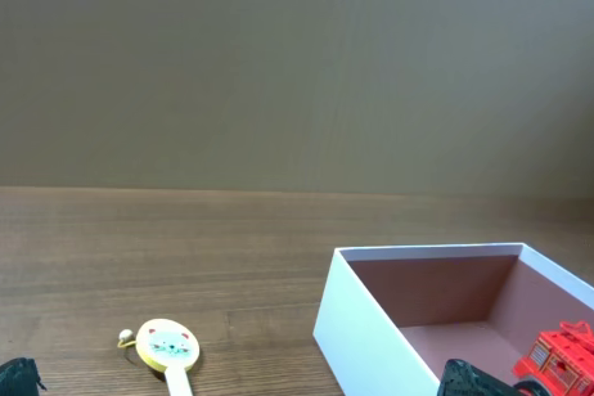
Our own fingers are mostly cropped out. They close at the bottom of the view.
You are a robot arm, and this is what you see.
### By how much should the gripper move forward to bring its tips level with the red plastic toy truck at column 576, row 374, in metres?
0.134 metres

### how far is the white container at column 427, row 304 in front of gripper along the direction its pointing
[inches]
9.5 inches

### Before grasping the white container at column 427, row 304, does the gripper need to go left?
nope

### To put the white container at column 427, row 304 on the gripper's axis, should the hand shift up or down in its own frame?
down

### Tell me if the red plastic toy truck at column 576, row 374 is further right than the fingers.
yep

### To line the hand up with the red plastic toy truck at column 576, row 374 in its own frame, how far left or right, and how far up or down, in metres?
right: 0.221 metres, down: 0.133 metres

